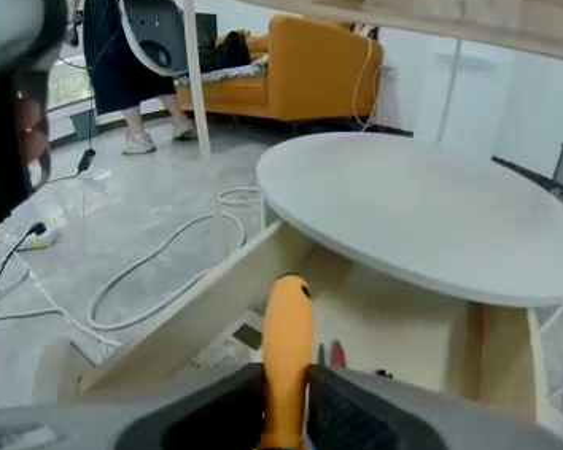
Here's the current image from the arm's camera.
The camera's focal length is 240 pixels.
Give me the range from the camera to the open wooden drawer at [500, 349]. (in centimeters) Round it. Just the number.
14
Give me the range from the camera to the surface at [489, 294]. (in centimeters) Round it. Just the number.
11
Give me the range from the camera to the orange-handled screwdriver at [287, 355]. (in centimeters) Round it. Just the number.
11
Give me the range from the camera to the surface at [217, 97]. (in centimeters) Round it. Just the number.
123
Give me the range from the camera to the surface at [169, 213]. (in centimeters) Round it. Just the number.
62
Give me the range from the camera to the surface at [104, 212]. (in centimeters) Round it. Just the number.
65
